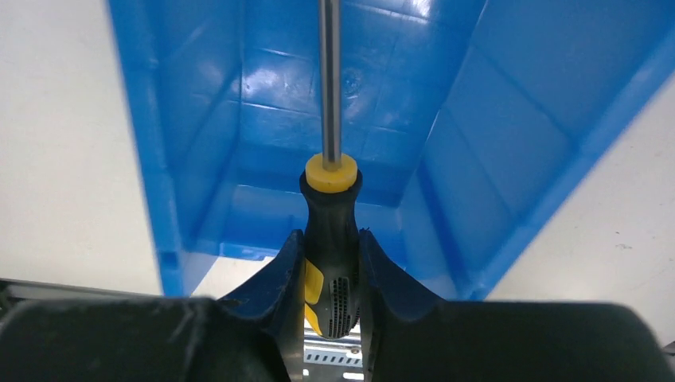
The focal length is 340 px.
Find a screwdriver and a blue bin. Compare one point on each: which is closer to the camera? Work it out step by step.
Screwdriver: at (331, 178), depth ≈ 11.3 cm
Blue bin: at (497, 87), depth ≈ 16.6 cm
Compare the depths: 11.3 < 16.6
Closer: screwdriver
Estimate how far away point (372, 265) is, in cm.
10.2
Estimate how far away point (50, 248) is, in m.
0.297
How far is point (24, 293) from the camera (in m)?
0.330
